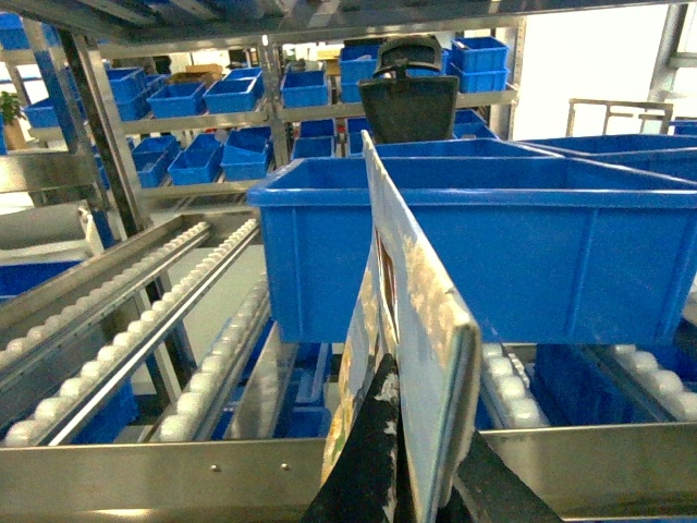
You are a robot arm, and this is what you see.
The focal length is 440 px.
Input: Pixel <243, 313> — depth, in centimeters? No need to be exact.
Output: 64cm
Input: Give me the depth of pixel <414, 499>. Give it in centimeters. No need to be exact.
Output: 7cm
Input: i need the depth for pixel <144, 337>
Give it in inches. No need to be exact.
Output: 24in
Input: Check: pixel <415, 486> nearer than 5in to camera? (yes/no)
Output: yes
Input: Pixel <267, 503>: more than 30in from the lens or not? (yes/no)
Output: no
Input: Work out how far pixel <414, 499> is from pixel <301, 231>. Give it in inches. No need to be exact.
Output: 16in
